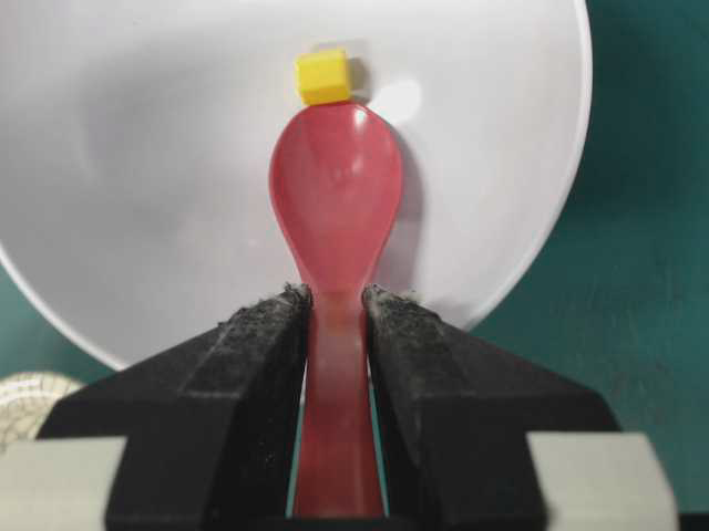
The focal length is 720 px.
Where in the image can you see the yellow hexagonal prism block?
(322, 77)

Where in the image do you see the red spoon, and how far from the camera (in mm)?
(336, 198), 196 mm

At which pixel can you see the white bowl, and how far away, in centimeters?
(134, 198), 21.5 centimeters

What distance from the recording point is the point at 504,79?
0.644 feet

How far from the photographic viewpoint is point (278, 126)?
9.10 inches

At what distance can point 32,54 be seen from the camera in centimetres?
19.3

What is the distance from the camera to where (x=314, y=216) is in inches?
7.58

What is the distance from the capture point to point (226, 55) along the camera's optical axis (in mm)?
228

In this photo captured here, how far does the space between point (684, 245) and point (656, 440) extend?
6.3cm

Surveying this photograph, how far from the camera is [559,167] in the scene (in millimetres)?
169

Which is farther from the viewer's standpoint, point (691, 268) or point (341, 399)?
point (691, 268)

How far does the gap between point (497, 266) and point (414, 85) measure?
7.7 centimetres

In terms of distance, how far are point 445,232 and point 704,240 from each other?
0.297 feet

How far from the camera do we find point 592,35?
23.1 centimetres

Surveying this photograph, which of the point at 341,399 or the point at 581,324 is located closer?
the point at 341,399

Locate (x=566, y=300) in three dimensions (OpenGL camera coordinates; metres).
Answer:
(0.070, -0.008, -0.233)

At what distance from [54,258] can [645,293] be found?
6.96 inches

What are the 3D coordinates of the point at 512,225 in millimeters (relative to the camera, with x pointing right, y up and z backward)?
(40, 12, -177)

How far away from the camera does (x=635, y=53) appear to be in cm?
23.0

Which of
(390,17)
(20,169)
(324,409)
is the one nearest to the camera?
(324,409)
